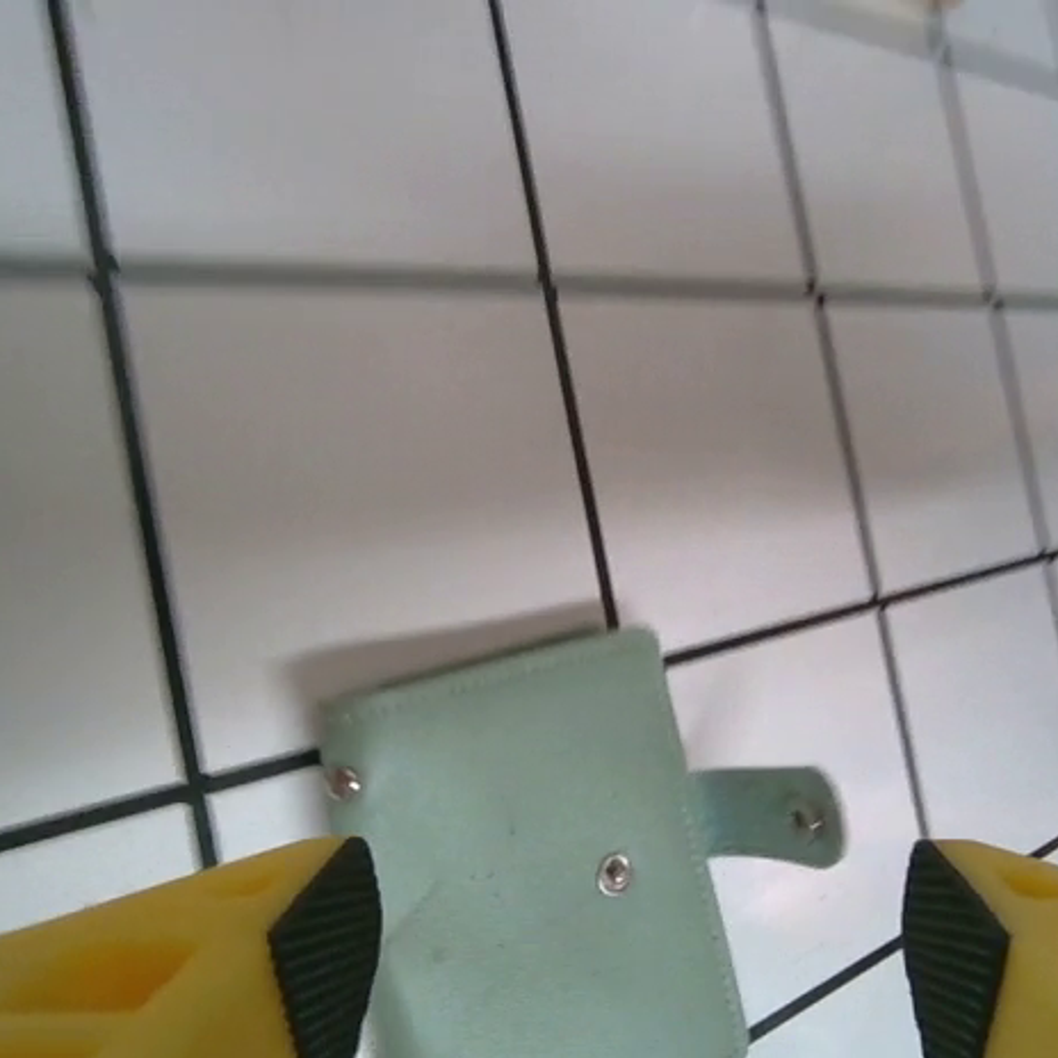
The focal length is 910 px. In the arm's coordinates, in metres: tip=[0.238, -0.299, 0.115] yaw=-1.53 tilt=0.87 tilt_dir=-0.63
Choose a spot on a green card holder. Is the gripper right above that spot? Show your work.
Green card holder: pixel (527, 808)
Spot straight below the gripper: (317, 801)
Gap right in the image ≈ 0.046 m
Gap up in the image ≈ -0.003 m
Image right, in the arm's axes = (cos(yaw), sin(yaw)) = (cos(-1.53), sin(-1.53)) = (0.041, -0.999)
Image up, in the arm's axes = (-sin(yaw), cos(yaw)) = (0.999, 0.041)
Move = gap right × image right + gap up × image up = 0.046 × (0.041, -0.999) + (-0.003) × (0.999, 0.041) = (-0.001, -0.046) m
Goal = tip + move = (0.238, -0.299) + (-0.001, -0.046) = (0.237, -0.345) m
Distance to move = √((-0.001)² + (-0.046)²) = 0.046 m
Lined up (within 0.02 m)? 0.046 ≥ 0.02, so no
